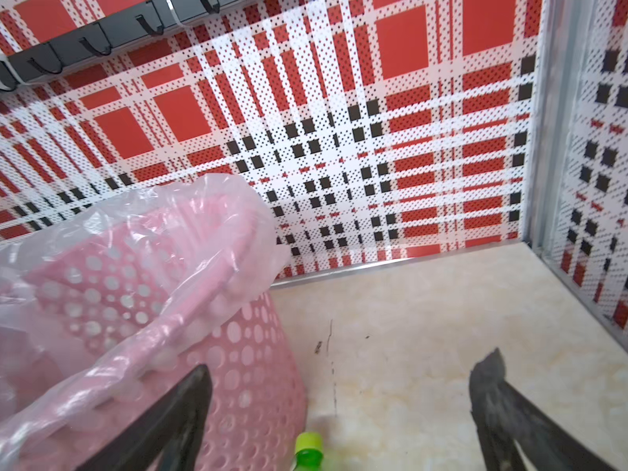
<question>Depth order question: does the pale marbled tabletop near x=425, y=318 come after the green bottle near x=307, y=448 going away from the camera?</question>
<answer>Yes</answer>
<question>Depth order question: does pixel x=32, y=137 come after the pink bin near x=250, y=339 going away from the camera?</question>
<answer>Yes</answer>
<question>Depth order question: does pixel x=284, y=442 come after the black hook rail near x=39, y=62 going away from the camera?</question>
<answer>No</answer>
<question>Depth order question: does pixel x=324, y=53 come after pixel x=51, y=278 going away from the camera?</question>
<answer>Yes</answer>
<question>Depth order question: does pixel x=57, y=190 come after pixel x=258, y=393 going away from the camera?</question>
<answer>Yes</answer>
<question>Find the distance between pixel x=440, y=255 and the camera.</question>
<answer>50.0 centimeters</answer>
<question>What's the as-the-crow-flies distance from the black hook rail near x=39, y=62 to the pink bin near x=250, y=339?</question>
<answer>46.9 centimeters</answer>
<question>Please compute the straight-line distance between pixel x=51, y=278 and the green bottle near x=307, y=448.</question>
<answer>31.0 centimeters</answer>
